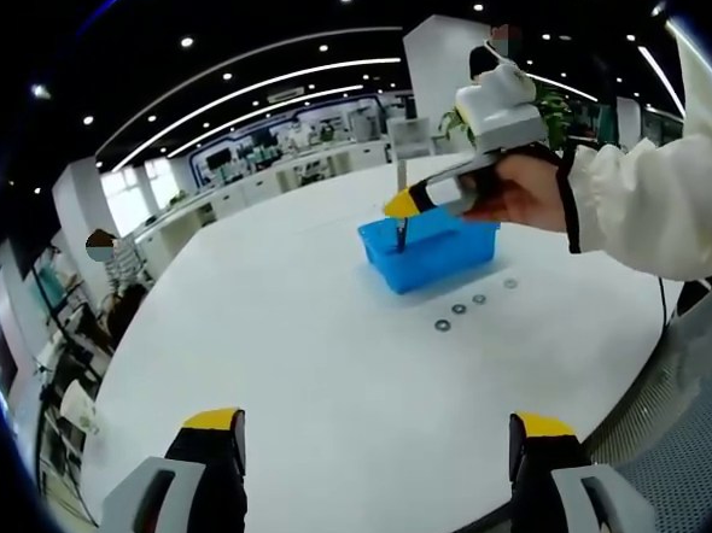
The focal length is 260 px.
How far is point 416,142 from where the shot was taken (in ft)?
8.411

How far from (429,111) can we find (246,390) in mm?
3769

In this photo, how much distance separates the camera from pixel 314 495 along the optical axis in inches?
4.99

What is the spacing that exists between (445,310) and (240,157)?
230.25 inches

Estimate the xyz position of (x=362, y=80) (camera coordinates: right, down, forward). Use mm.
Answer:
(27, -4221, 4622)

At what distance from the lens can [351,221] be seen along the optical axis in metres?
0.548

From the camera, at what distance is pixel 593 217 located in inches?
5.03

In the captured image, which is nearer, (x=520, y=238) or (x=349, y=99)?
(x=520, y=238)

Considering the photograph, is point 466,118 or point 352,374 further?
point 352,374

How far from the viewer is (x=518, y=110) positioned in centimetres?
14.3

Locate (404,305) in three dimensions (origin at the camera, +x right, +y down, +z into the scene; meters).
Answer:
(0.055, 0.044, 0.282)

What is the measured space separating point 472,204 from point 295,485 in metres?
0.281

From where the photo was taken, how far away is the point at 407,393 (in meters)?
0.188

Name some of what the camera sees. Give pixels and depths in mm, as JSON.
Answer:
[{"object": "container", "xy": [444, 249], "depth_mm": 285}, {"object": "washers", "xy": [459, 309], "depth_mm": 255}]

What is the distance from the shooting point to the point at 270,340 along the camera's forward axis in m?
0.283

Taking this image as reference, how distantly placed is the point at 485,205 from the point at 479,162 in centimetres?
5.5

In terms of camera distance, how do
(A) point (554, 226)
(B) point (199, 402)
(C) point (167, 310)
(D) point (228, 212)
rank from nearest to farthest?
(A) point (554, 226), (B) point (199, 402), (C) point (167, 310), (D) point (228, 212)

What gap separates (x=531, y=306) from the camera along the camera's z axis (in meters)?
0.227
